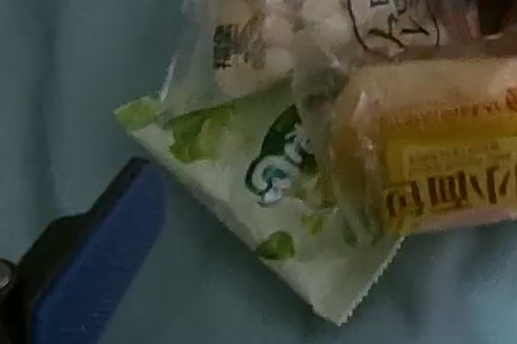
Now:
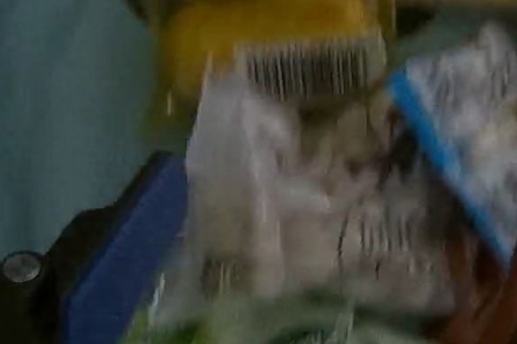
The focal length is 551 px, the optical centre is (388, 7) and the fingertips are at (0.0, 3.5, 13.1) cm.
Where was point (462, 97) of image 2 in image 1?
out of view
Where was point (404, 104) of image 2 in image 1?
out of view
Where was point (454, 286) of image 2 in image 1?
[463, 42]
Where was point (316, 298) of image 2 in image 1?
[328, 70]
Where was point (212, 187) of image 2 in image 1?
out of view
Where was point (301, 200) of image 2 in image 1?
out of view
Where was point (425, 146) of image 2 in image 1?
out of view
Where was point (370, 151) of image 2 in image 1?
out of view
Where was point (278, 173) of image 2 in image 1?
out of view
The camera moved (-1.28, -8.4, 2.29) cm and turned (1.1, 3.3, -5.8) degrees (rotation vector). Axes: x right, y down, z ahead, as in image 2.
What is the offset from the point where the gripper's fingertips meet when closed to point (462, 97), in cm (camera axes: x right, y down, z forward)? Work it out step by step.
Same point in image 1: out of view, so can't triangulate
Estimated depth ≈ 18.4 cm
Right of the camera = (x - centre x) × depth / focal length = (462 - 388) × 18.4 / 551 = 2.5 cm
Down from the camera = (y - centre y) × depth / focal length = (97 - 7) × 18.4 / 551 = 3.0 cm
Offset = (right, down, depth) - fingertips = (2.5, 3.0, 18.4) - (0.0, 3.5, 13.1) = (2.5, -0.5, 5.3) cm
Between the fingers? no
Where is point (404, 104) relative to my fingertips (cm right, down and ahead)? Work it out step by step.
Same point in image 1: out of view, so can't triangulate
Estimated depth ≈ 16.9 cm
Right of the camera = (x - centre x) × depth / focal length = (404 - 388) × 16.9 / 551 = 0.5 cm
Down from the camera = (y - centre y) × depth / focal length = (104 - 7) × 16.9 / 551 = 3.0 cm
Offset = (right, down, depth) - fingertips = (0.5, 3.0, 16.9) - (0.0, 3.5, 13.1) = (0.5, -0.5, 3.8) cm
Between the fingers? no
